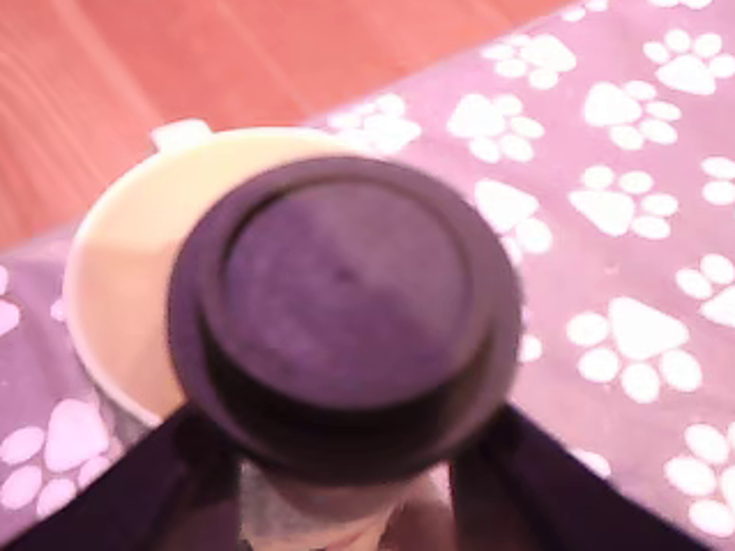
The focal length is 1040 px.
direction to move the dark grey-brown coffee capsule to reach the coffee cup, left or right: left
the depth move for the dark grey-brown coffee capsule to reach the coffee cup, relative to the camera, is farther
